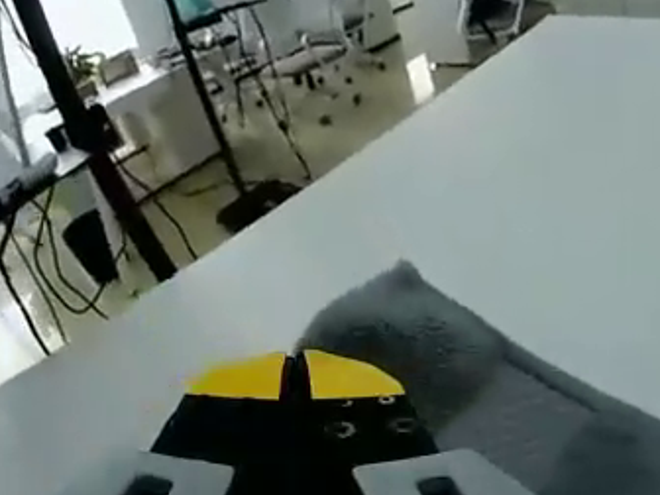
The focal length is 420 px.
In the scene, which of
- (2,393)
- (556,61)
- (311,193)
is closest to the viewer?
(2,393)

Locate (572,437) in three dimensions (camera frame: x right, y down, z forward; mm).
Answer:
(102, 84, 141)

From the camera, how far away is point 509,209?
0.275m

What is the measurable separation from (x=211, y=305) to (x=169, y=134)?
2.620 metres

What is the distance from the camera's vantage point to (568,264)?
8.60 inches

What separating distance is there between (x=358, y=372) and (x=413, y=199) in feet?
0.759

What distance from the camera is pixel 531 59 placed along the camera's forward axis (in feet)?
1.591

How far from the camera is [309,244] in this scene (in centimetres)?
31.3

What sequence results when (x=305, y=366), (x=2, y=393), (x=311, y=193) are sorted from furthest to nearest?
(x=311, y=193)
(x=2, y=393)
(x=305, y=366)

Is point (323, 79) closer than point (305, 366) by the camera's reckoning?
No

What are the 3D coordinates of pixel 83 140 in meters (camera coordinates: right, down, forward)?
(-0.293, -0.118, 0.422)

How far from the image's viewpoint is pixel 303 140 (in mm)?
2526

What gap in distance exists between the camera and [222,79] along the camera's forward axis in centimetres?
184.1

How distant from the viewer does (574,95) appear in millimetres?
372

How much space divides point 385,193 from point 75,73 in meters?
2.658

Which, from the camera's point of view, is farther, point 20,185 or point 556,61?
point 556,61

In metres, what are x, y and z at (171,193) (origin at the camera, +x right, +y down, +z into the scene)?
(-1.015, -0.330, 2.537)

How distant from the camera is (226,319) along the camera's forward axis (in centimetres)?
27.1

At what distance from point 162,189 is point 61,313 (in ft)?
3.934

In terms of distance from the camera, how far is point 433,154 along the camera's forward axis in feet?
1.206

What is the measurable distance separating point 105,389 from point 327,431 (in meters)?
0.219

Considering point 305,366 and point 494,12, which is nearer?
point 305,366

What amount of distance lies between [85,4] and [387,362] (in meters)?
4.697
